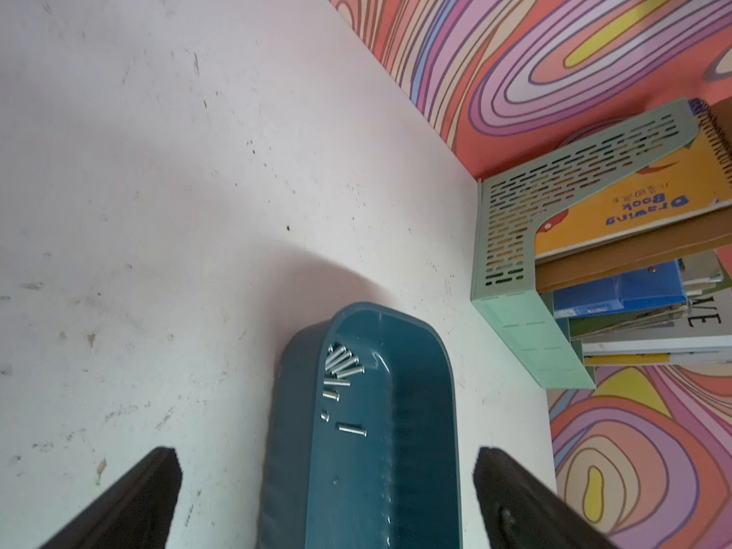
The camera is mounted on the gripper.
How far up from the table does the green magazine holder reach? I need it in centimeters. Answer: I'd say 26.1 cm.
